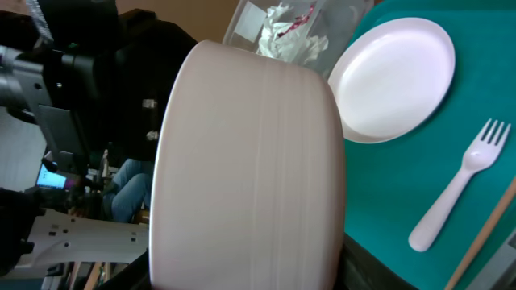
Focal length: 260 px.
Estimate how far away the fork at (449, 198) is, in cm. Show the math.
Real span ≈ 15.9 cm
Edges: (413, 249), (503, 124)
Span in the image = √((503 - 413)² + (249 - 124)²) = 154 px
Depth = focal length · real span / span in the image = 260 · 15.9 / 154 = 26.8 cm
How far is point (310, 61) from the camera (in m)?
0.520
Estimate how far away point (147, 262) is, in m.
0.066
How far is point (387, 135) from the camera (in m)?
0.351
